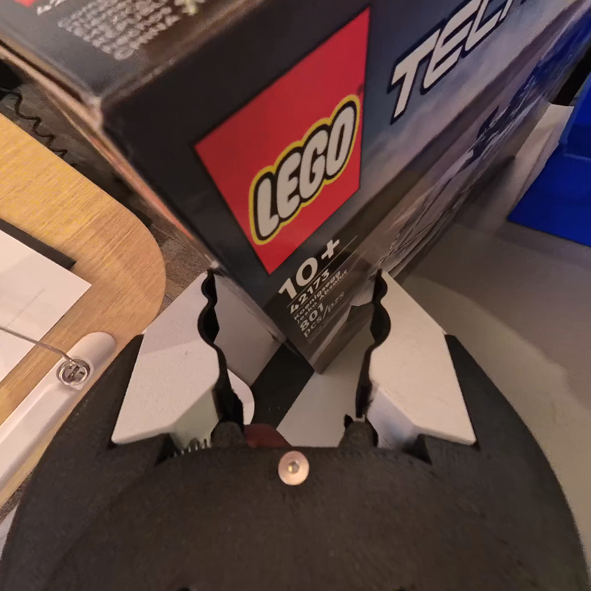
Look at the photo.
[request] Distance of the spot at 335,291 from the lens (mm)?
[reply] Approx. 128 mm.
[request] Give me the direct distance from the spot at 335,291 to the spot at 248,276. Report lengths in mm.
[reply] Approx. 68 mm.
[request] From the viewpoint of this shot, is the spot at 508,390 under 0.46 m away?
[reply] Yep.
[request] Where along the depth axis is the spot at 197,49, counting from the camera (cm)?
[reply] Approx. 3.4 cm.
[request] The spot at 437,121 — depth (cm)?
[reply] Approx. 8.9 cm.
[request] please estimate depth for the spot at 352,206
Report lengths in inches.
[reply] Approx. 3.3 in.
